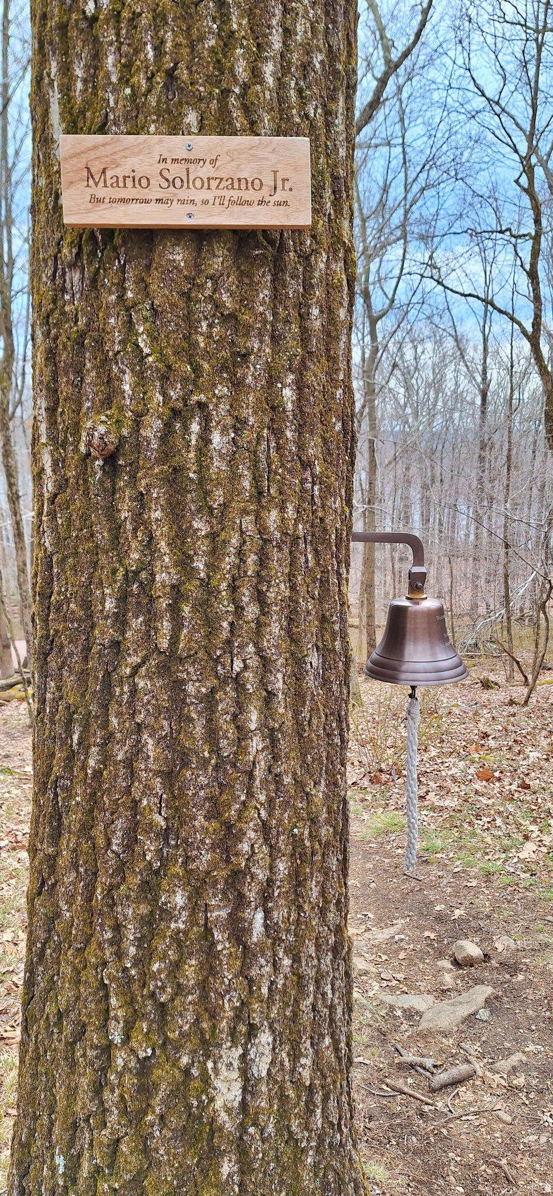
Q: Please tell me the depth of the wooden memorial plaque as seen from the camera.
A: ~42.9 inches
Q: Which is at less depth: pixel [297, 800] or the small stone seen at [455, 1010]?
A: pixel [297, 800]
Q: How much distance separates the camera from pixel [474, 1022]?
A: ~84.7 inches
